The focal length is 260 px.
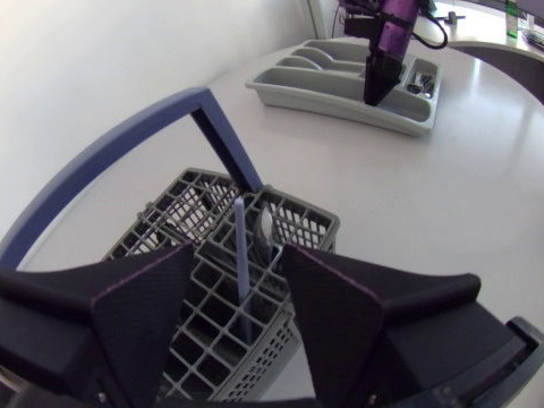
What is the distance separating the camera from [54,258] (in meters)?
0.359

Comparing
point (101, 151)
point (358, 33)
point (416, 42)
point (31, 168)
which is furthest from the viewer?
point (416, 42)

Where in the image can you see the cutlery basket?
(178, 212)

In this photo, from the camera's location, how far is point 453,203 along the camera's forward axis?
0.865 ft

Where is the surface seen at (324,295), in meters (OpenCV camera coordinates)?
(0.016, 0.027, 0.072)

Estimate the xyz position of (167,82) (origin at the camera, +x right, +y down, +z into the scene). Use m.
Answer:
(-0.274, -0.326, 0.590)

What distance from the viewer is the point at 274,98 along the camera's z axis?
0.457 m

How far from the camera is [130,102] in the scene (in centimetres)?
52.1

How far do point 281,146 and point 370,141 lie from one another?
142mm

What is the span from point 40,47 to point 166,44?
0.339m

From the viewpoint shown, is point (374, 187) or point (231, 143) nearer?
point (231, 143)

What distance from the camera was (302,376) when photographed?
19.5 centimetres

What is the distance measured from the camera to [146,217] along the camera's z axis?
197mm

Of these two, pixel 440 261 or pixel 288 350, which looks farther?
pixel 440 261

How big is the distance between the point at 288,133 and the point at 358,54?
1.046ft

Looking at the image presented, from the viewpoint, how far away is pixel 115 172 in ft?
1.609

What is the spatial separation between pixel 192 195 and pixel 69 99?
45.0cm

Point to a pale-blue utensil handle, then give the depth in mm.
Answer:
[239,231], 116 mm

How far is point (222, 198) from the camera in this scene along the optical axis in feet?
0.617
